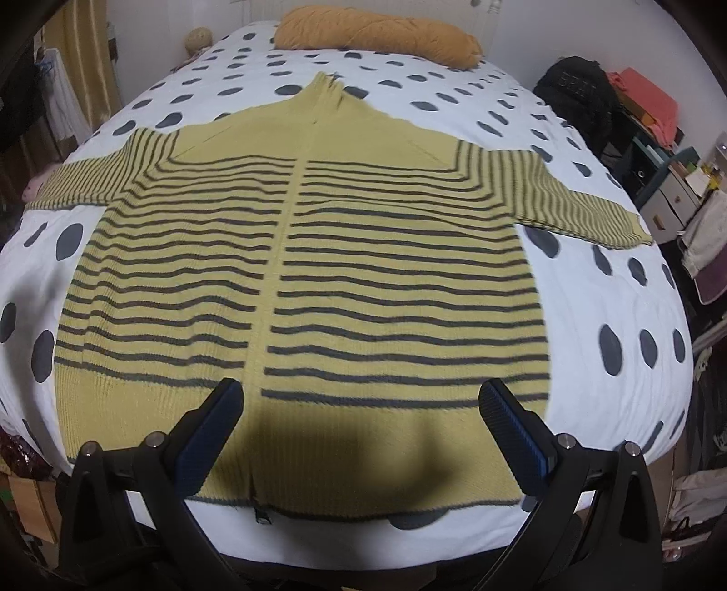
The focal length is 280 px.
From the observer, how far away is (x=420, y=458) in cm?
17.2

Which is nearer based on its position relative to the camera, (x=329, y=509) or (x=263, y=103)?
(x=329, y=509)

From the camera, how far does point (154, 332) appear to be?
190 mm

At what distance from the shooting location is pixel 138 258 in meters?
0.224

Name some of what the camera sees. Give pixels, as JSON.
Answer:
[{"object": "orange pillow", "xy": [378, 31]}]

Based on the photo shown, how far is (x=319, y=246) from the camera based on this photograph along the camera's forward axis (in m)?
0.255

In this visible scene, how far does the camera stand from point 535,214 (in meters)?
0.318

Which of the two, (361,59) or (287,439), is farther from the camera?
(361,59)

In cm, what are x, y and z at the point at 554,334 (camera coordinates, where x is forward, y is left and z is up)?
(24.0, -20.2, -3.7)

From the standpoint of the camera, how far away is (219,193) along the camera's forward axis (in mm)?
279

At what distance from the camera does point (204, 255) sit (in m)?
0.234

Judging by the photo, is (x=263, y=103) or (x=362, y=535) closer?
(x=362, y=535)

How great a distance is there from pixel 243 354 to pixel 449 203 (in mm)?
270

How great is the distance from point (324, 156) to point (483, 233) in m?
0.221

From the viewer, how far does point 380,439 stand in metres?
0.175

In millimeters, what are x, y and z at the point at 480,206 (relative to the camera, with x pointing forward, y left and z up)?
(309, -146, 115)

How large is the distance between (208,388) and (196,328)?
52mm

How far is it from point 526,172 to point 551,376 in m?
0.306
